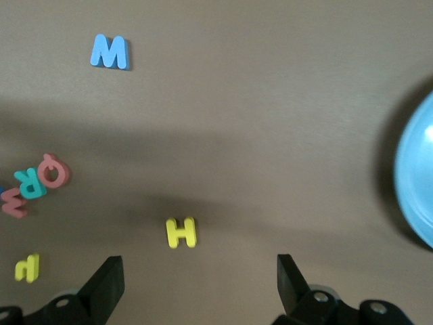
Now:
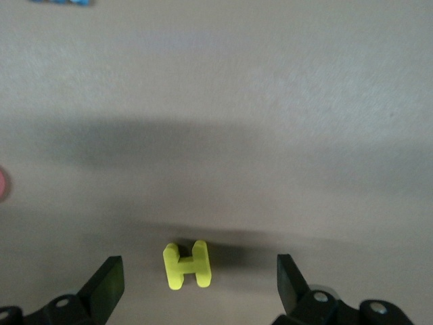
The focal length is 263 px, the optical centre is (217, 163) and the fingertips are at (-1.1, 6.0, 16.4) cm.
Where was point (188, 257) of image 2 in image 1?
[181, 227]
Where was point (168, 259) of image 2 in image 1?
[168, 227]
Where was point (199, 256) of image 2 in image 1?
[189, 227]
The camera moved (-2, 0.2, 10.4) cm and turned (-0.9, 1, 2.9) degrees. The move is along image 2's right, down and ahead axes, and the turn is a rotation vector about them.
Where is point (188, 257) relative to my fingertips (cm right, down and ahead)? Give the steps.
In image 1: (181, 227)
Lens distortion: small
With the camera's turn undone = (181, 227) rotated by (0.9, -1, -2.9) degrees = (180, 225)
Disparity in y = 225 − 257 = -32 px
Pixels from centre = 225 − 163 = 62 px
Depth = (focal length × move down − pixels from centre × move ahead) / disparity = (263 × 0.2 − 62 × 10.4) / (-32) = (52.6 − 644.8) / (-32) = -592.2 / (-32) = 18.5 cm
Right of the camera = (x − centre x) × depth / focal length = (188 − 217) × 18.5 / 263 = -2.0 cm
Down from the camera = (y − centre y) × depth / focal length = (257 − 163) × 18.5 / 263 = 6.6 cm
Offset = (right, down, depth) − fingertips = (-2.0, 6.6, 18.5) − (-1.1, 6.0, 16.4) = (-0.9, 0.6, 2.1) cm
Would closing now pinch that exact spot? no
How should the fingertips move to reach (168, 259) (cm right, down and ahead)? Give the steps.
In image 1: (168, 227)
Lens distortion: small
With the camera's turn undone = (168, 227) rotated by (0.9, -1, -2.9) degrees = (167, 225)
Disparity in y = 225 − 259 = -34 px
Pixels from centre = 225 − 163 = 62 px
Depth = (focal length × move down − pixels from centre × move ahead) / disparity = (263 × 0.2 − 62 × 10.4) / (-34) = (52.6 − 644.8) / (-34) = -592.2 / (-34) = 17.4 cm
Right of the camera = (x − centre x) × depth / focal length = (168 − 217) × 17.4 / 263 = -3.2 cm
Down from the camera = (y − centre y) × depth / focal length = (259 − 163) × 17.4 / 263 = 6.4 cm
Offset = (right, down, depth) − fingertips = (-3.2, 6.4, 17.4) − (-1.1, 6.0, 16.4) = (-2.1, 0.4, 1.0) cm
Would closing now pinch that exact spot? maybe
